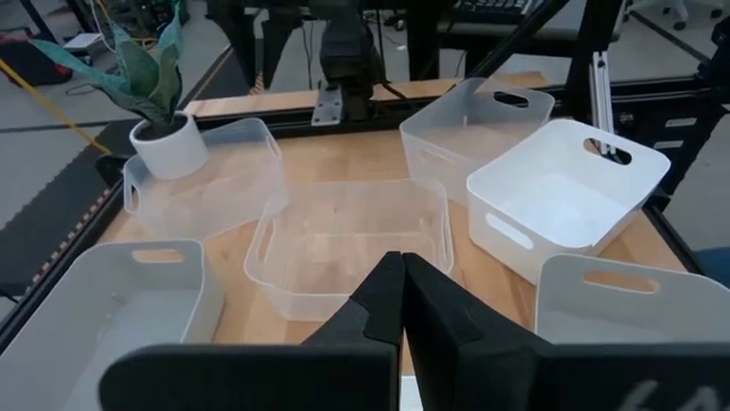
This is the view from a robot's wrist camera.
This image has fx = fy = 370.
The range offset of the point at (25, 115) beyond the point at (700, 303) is 262 centimeters.
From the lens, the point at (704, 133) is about 62 centimeters away.
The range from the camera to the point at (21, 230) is 186 centimeters.
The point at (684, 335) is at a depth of 31 centimeters.
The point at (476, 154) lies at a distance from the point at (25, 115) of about 379 centimeters.
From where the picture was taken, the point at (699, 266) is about 38 centimeters away.
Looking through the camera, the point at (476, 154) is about 54 centimeters away.
